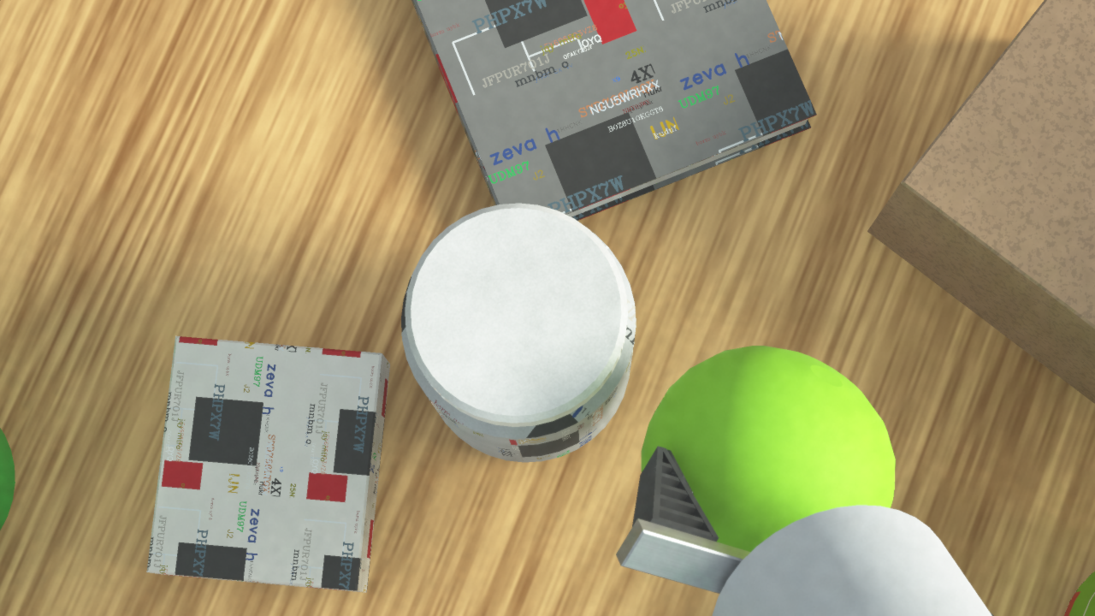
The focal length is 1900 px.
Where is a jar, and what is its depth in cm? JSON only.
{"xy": [520, 331], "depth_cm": 58.4}
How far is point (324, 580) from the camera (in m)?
0.652
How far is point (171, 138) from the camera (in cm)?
71.1
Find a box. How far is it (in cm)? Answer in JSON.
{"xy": [269, 464], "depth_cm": 66.0}
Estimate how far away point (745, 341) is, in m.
0.693
